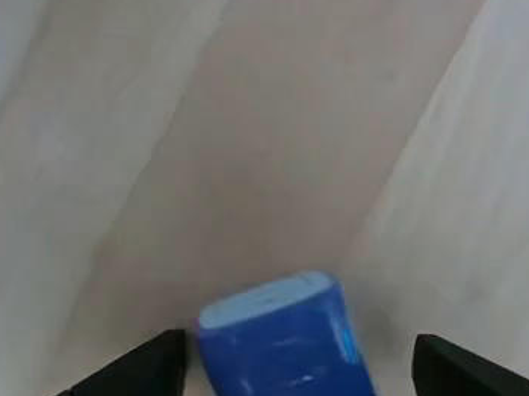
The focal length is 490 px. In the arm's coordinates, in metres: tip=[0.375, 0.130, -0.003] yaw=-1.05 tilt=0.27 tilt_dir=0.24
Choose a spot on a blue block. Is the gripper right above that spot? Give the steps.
Blue block: at (292, 386)
Going straight down, the gripper lands at: (297, 353)
Offset right in the image: about -0.005 m
Offset up in the image: about 0.002 m
Image right, in the arm's axes = (cos(yaw), sin(yaw)) = (cos(-1.05), sin(-1.05)) = (0.498, -0.867)
Image up, in the arm's axes = (-sin(yaw), cos(yaw)) = (0.867, 0.498)
Move = offset right * image right + offset up * image up = -0.005 * (0.498, -0.867) + 0.002 * (0.867, 0.498) = (-0.001, 0.005) m
Target = tip + move = (0.375, 0.130) + (-0.001, 0.005) = (0.374, 0.135) m
Length of the move = sqrt((-0.001)^2 + 0.005^2) = 0.005 m
Lined up (within 0.02 m)? 0.005 < 0.02, so yes
